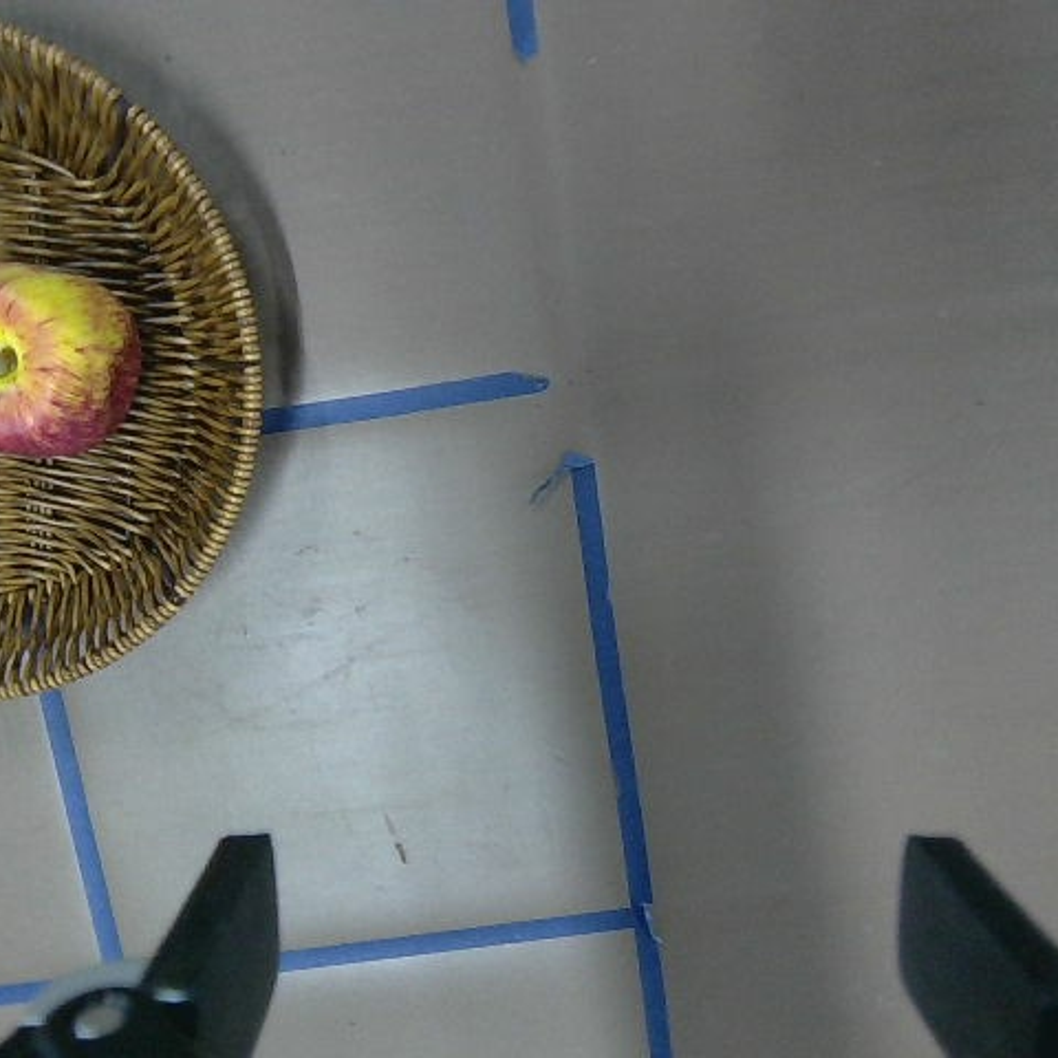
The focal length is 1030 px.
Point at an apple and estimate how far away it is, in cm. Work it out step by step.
Location: (27, 358)
Edges: (3, 452), (49, 268)
Size in pixels = √((49 − 3)² + (452 − 268)²) = 190 px
True size ≈ 6.4 cm
Distance from the camera = focal length × true size ÷ size in pixels = 1030 × 6.4 ÷ 190 = 34.7 cm
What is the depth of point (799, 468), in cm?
41.2
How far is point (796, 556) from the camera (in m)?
0.419
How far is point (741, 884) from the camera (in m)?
0.447
